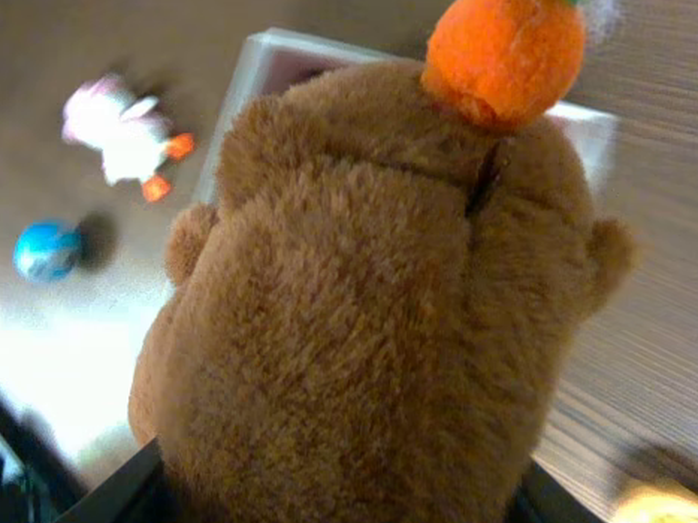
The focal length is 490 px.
**Question:** Tell me how far into the scene the spot at pixel (287, 196) sits, measured from the camera.
**Answer:** 0.070 m

**Question:** Give me the depth of the spot at pixel (242, 251).
**Answer:** 0.069 m

**Question:** How far does the spot at pixel (528, 383) lie from the point of view of this shot?
**Answer:** 0.067 m

**Question:** If I'm looking through this camera, how far away is the spot at pixel (552, 314)?
**Answer:** 0.070 m

**Question:** the depth at the spot at pixel (341, 335)?
**Answer:** 0.064 m

**Question:** The spot at pixel (287, 196) to the spot at pixel (552, 314), how far?
**Answer:** 0.041 m

